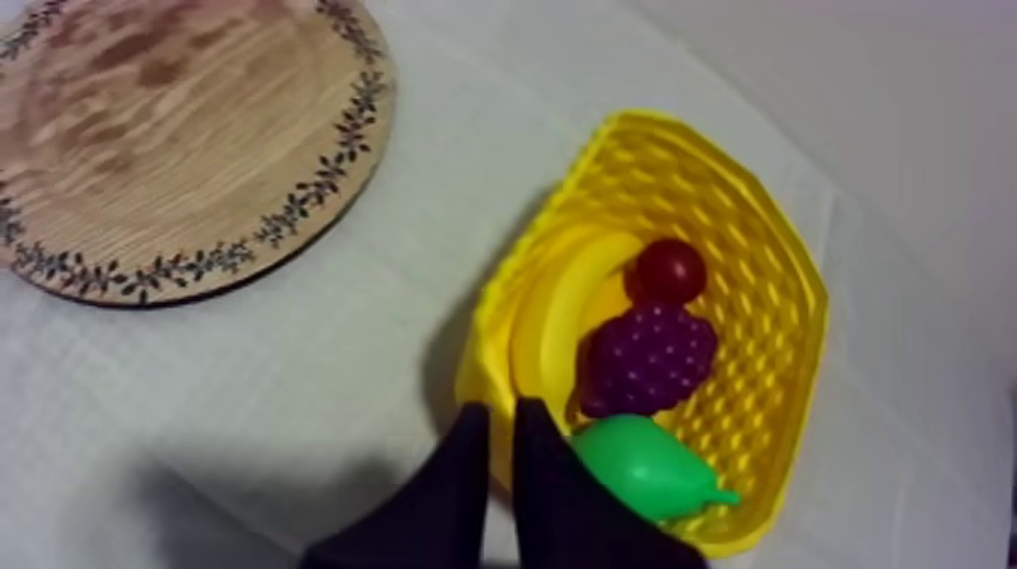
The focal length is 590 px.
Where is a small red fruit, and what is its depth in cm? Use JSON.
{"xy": [669, 270], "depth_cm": 36.0}
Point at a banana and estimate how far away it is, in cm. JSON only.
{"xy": [568, 303], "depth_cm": 35.8}
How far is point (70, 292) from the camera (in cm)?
23.9
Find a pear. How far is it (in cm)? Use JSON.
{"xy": [651, 468], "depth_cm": 27.7}
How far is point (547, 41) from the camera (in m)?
0.458
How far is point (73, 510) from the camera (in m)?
0.209
